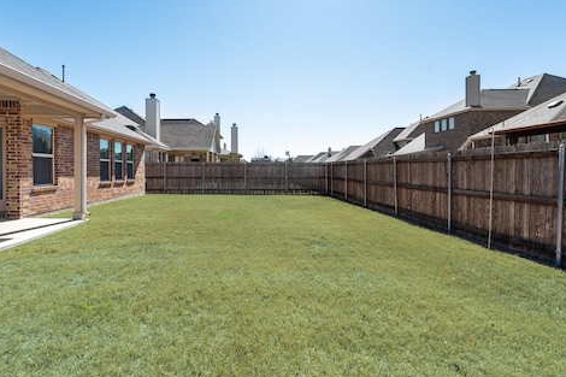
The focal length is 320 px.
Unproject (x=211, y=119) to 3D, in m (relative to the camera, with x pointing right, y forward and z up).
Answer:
(-8.03, 34.72, 7.59)

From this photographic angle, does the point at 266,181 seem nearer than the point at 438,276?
No

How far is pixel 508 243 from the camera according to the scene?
592 cm

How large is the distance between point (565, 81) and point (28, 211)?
30486mm

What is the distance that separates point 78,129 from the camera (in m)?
7.35

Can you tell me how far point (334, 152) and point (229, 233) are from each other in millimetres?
63127

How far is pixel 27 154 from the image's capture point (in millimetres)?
7247

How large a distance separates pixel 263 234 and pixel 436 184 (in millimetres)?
4389

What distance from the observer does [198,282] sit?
3662 mm

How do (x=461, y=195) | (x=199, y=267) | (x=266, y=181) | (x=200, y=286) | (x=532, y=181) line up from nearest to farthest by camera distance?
(x=200, y=286), (x=199, y=267), (x=532, y=181), (x=461, y=195), (x=266, y=181)

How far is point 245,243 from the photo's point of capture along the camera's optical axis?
18.6ft

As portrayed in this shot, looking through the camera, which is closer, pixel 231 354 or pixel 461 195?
pixel 231 354

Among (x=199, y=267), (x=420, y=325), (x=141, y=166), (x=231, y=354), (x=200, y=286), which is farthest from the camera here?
(x=141, y=166)

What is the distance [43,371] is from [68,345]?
1.00ft

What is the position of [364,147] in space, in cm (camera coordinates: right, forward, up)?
(932, 3891, 488)

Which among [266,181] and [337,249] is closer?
[337,249]

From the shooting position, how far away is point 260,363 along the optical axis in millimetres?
2220

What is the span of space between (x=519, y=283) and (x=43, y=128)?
33.9 ft

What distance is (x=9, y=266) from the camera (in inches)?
156

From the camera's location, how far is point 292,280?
3.92 metres

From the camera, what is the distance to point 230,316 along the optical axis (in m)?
2.89

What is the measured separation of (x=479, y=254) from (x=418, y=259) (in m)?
1.16

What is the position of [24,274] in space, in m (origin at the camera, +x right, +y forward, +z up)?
(-3.19, 3.73, -1.05)
